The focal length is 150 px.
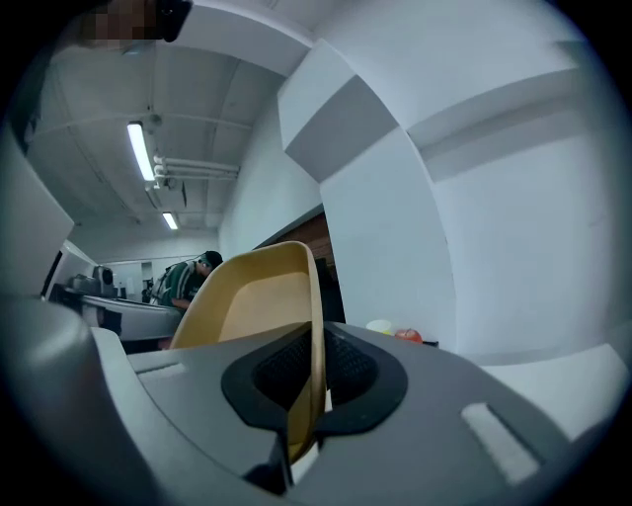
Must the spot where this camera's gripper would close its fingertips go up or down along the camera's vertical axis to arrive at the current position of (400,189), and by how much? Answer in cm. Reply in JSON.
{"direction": "up", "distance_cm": 23.0}

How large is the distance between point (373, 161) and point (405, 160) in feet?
0.361

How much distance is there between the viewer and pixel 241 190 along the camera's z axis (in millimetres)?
1988

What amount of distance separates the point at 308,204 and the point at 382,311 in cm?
65.0

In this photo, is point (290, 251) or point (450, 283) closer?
point (290, 251)

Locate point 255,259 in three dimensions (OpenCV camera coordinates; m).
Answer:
(-0.073, 0.012, 0.165)

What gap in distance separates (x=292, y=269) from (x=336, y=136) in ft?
1.705

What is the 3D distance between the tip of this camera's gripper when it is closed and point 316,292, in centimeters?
2.2

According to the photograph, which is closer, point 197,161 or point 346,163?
point 346,163

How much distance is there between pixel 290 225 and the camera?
41.06 inches

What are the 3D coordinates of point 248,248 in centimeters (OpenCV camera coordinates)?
(-89.4, -1.0, 181.1)

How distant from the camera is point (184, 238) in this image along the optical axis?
13.268 ft

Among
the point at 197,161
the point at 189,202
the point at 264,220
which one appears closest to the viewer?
the point at 264,220

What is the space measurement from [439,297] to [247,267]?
17.75 inches

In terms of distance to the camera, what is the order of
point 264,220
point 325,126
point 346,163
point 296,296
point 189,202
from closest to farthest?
1. point 296,296
2. point 325,126
3. point 346,163
4. point 264,220
5. point 189,202

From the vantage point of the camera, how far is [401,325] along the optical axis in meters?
0.405

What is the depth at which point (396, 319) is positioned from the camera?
0.419 meters

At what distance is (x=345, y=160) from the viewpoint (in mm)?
518

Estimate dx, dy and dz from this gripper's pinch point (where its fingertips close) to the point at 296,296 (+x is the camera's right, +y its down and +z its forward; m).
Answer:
(-0.015, -0.004, 0.042)

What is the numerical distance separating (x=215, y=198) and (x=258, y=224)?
267.2cm

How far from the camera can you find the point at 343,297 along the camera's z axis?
0.596 meters

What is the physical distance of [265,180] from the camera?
128.4 centimetres

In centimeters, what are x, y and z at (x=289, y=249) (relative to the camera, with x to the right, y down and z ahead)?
(-3.1, 0.0, 16.0)

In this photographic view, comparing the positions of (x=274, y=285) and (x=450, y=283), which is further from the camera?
(x=450, y=283)

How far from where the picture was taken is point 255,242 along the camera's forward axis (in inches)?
61.83

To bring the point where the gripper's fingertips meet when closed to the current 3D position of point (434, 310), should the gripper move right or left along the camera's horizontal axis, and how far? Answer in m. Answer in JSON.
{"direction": "right", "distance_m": 0.328}

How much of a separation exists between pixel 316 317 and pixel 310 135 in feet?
1.999
